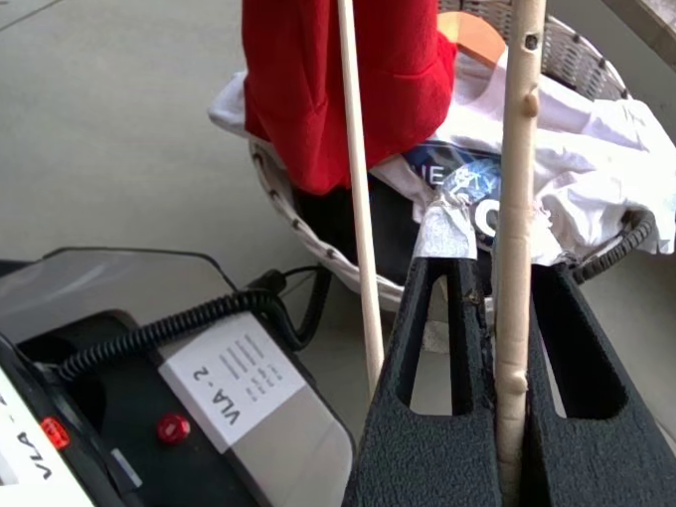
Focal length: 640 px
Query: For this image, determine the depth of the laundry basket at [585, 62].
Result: 25.5 in
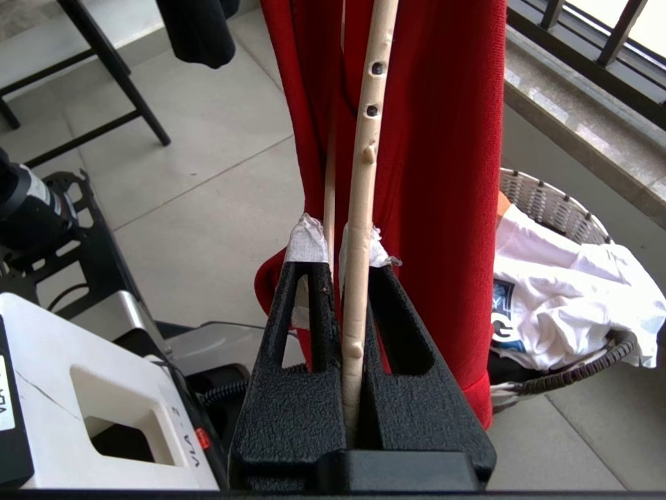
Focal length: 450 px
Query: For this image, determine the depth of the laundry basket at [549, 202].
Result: 27.2 in
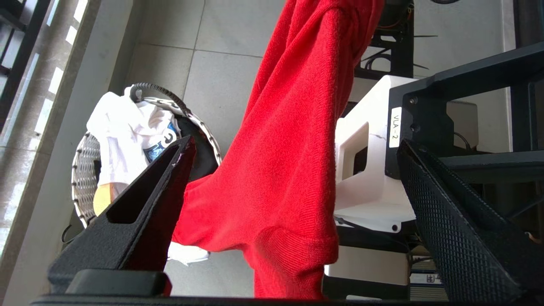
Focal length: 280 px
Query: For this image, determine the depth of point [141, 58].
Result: 42.5 in
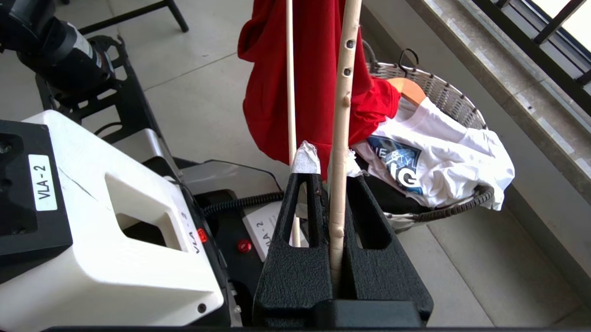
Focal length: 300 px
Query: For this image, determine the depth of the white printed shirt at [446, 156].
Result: 22.6 in
